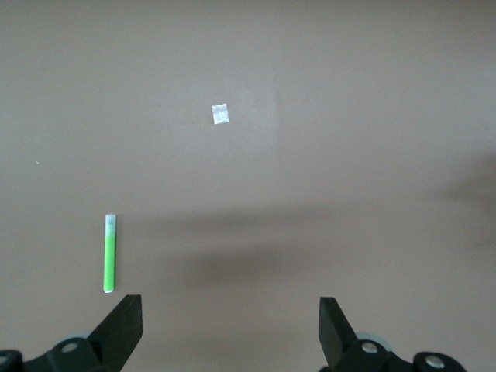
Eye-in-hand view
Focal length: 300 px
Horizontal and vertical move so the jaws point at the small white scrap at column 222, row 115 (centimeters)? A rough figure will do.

left by 4; up by 15

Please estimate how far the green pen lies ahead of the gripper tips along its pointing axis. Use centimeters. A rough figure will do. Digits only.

32

